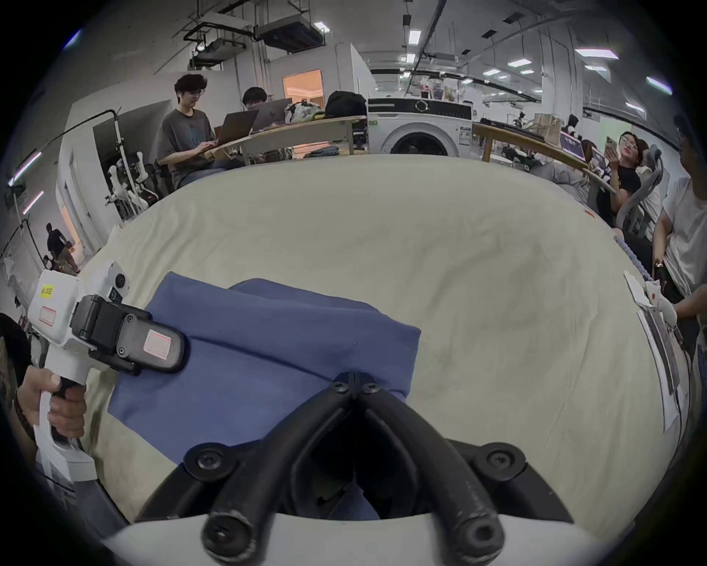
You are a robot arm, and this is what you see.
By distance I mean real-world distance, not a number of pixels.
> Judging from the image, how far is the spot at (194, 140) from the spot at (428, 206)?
66.3 inches
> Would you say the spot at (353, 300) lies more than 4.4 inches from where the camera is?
yes
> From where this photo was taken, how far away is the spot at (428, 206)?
12.6 inches
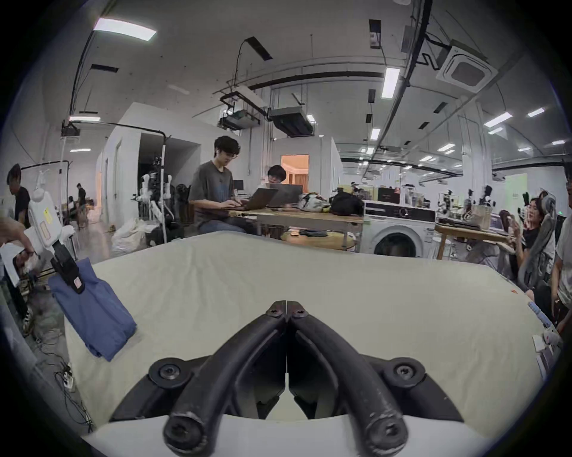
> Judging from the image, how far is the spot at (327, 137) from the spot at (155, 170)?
219.8 inches
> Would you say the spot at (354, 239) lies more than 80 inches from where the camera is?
no
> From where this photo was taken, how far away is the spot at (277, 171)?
71.1 inches
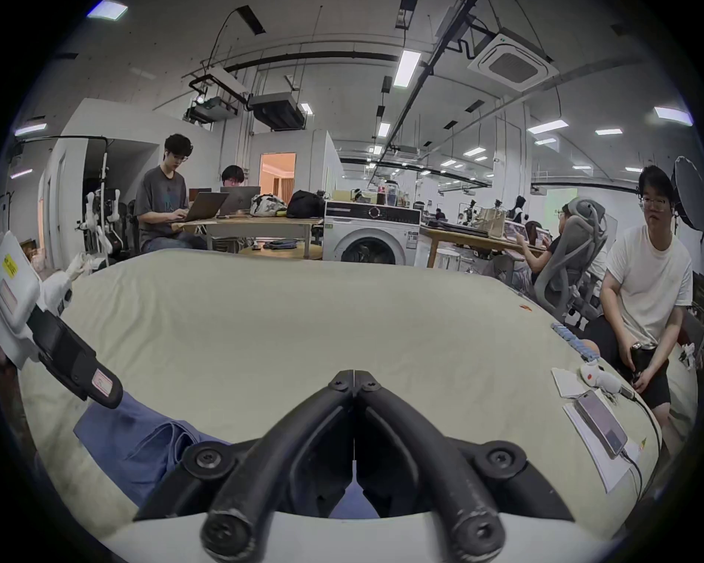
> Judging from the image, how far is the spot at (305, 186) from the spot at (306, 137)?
59.8 inches
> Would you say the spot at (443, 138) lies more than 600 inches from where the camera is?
no
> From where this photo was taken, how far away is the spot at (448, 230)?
48.6 inches
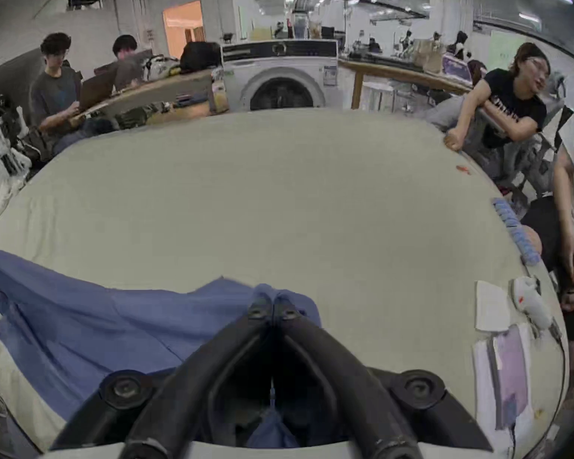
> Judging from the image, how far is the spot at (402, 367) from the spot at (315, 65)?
45.3 inches
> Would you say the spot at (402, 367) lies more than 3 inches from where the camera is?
yes
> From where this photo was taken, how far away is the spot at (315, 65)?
32.5 inches
